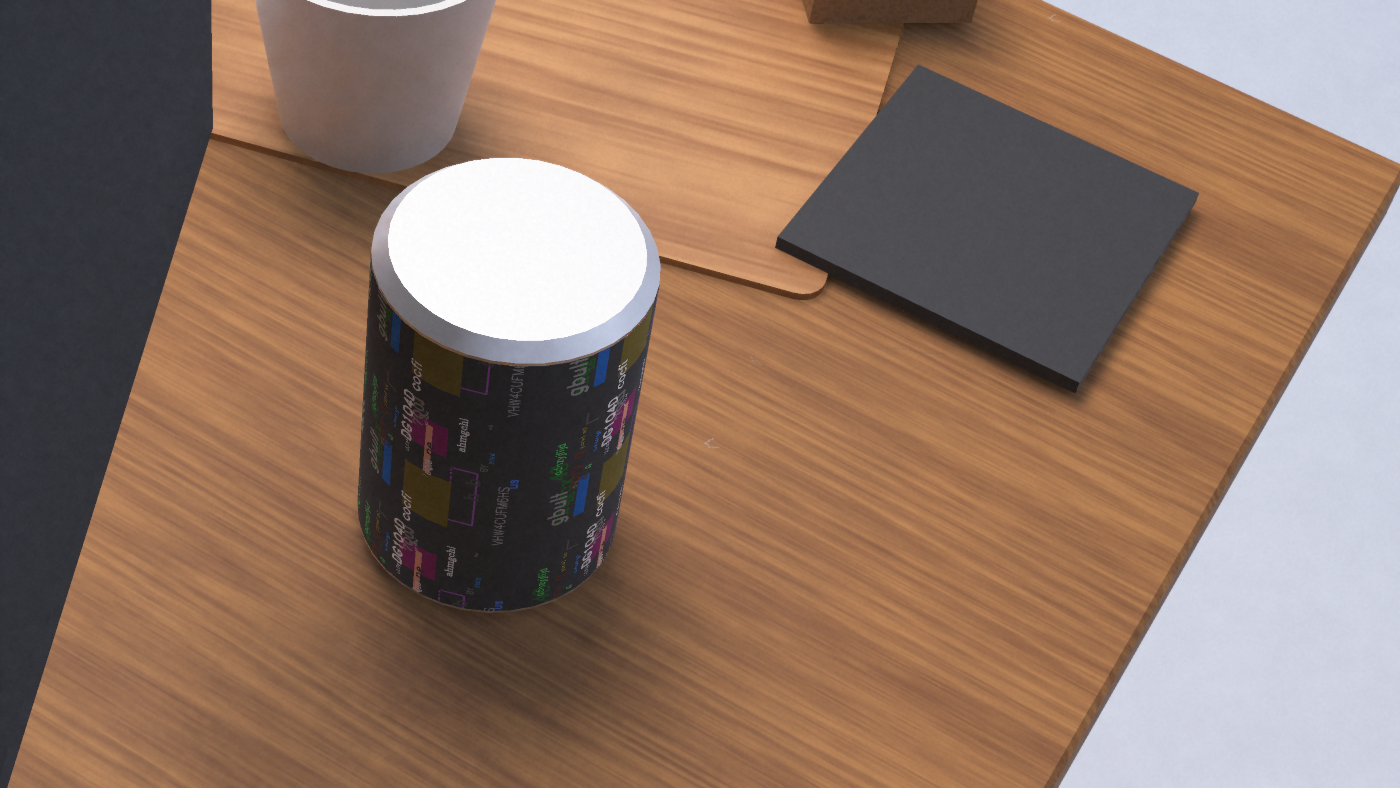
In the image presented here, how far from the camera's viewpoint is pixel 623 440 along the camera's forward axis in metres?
0.646

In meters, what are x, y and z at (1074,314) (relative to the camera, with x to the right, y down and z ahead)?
(0.120, -0.025, 0.775)

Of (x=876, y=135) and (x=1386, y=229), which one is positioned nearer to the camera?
(x=876, y=135)

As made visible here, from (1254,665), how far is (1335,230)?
42.98 inches

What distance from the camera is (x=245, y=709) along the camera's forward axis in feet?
2.103

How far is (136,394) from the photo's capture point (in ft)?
2.325

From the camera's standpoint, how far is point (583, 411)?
0.615m

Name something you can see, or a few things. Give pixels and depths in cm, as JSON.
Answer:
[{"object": "can", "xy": [502, 380], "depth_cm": 59.8}]

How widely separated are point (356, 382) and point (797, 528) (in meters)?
0.139

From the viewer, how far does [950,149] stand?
32.30 inches

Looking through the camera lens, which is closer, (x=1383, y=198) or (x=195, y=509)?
(x=195, y=509)

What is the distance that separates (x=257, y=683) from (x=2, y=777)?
0.165m

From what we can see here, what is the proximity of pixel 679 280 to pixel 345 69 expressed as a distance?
124mm

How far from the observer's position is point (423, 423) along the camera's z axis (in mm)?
618

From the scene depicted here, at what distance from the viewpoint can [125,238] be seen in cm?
52.8

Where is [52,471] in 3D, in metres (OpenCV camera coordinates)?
(-0.130, 0.016, 0.486)

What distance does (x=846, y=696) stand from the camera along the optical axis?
2.202 feet
